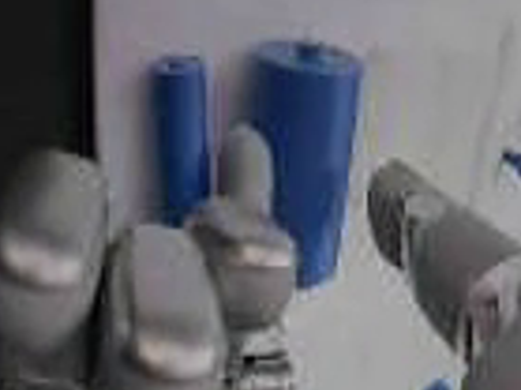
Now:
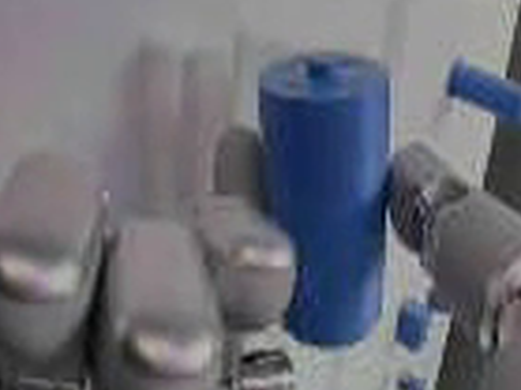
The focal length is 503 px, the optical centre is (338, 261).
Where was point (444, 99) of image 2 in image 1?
out of view
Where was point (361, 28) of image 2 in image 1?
[484, 41]
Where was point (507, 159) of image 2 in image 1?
out of view
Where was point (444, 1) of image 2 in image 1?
out of view
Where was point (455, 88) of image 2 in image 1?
out of view
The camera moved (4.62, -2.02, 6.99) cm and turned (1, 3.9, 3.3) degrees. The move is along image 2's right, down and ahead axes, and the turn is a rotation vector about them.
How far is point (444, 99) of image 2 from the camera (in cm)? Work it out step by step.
Same point in image 1: out of view, so can't triangulate
Depth ≈ 26.0 cm
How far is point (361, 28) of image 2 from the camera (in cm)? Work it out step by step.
Same point in image 1: (484, 41)
Lens distortion: too large to triangulate
Depth ≈ 19.0 cm
